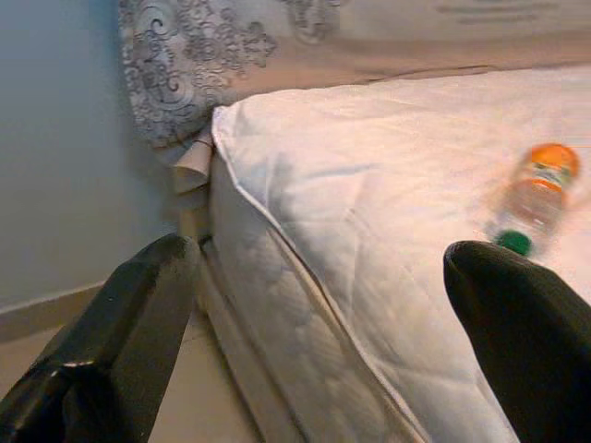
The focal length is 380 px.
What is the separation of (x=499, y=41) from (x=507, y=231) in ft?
2.419

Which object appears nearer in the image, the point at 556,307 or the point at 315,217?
the point at 556,307

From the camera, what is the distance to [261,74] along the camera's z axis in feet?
2.002

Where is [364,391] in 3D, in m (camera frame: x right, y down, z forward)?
(0.061, 0.154, 0.332)

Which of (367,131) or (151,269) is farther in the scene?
(367,131)

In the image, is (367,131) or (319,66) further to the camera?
(319,66)

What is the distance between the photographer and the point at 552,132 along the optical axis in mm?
551

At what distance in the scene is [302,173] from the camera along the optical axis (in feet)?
1.484

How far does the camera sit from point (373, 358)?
1.048 feet

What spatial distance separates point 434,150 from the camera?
47.6cm

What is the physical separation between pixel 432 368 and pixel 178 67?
500 mm

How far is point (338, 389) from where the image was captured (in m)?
0.368

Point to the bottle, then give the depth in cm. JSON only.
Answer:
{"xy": [536, 196], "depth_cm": 35.4}

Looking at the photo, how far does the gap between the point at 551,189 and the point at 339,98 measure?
343mm

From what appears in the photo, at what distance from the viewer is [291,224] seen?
0.426 meters

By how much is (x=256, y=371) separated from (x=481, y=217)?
0.424 m

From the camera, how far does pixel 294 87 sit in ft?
2.065

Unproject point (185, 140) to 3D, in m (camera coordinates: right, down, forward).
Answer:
(-0.175, -0.122, 0.597)
